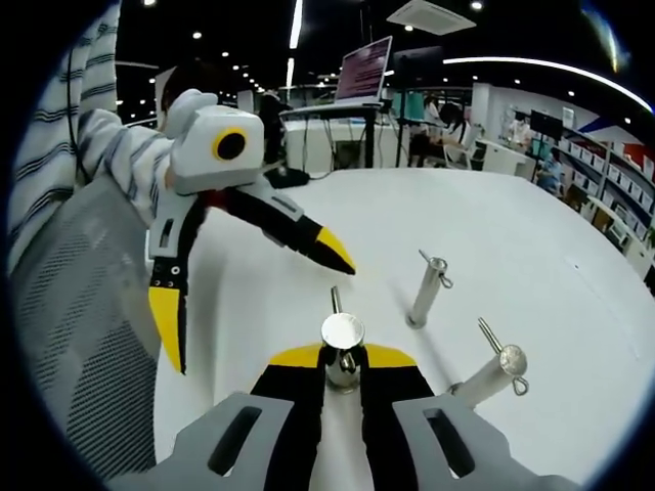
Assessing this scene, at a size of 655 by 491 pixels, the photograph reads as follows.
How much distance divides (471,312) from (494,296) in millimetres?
44

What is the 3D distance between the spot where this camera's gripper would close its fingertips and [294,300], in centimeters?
7.8

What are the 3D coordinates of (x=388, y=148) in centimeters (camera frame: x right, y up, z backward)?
(47.1, 94.4, -182.3)

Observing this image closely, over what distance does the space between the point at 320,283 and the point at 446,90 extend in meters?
6.246

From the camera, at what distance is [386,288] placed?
0.200 metres

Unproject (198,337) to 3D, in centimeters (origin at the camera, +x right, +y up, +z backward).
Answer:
(-12.0, -7.5, -14.9)

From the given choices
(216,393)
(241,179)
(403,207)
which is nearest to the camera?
(216,393)

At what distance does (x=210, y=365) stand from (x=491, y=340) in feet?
0.622

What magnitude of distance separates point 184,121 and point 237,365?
0.612 feet

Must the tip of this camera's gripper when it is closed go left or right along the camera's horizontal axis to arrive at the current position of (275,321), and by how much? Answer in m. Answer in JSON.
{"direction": "left", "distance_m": 0.055}

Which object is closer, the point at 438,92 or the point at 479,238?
the point at 479,238

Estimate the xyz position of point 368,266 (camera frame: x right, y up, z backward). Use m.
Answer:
(0.033, -0.017, -0.226)

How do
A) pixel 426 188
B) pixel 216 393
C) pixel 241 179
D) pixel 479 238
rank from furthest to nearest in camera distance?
pixel 426 188
pixel 479 238
pixel 241 179
pixel 216 393

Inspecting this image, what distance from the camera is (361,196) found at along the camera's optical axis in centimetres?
37.6

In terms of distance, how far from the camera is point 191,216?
0.438 ft

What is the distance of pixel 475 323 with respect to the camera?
0.160 m

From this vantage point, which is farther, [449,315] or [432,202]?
[432,202]

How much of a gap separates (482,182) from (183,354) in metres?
0.707

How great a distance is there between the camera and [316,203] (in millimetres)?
355

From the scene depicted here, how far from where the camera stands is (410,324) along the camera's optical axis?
0.166m

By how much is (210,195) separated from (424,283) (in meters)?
0.191

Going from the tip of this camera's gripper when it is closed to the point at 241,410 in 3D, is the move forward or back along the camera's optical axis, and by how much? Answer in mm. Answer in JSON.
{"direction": "back", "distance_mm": 74}

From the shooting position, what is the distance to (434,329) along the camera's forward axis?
0.524 ft

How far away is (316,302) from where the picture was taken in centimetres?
18.8

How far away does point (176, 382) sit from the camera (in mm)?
111

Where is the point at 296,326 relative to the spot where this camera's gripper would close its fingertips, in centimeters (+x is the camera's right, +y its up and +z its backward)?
(-3.7, 0.0, -4.1)

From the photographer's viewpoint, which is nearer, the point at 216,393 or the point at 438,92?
the point at 216,393
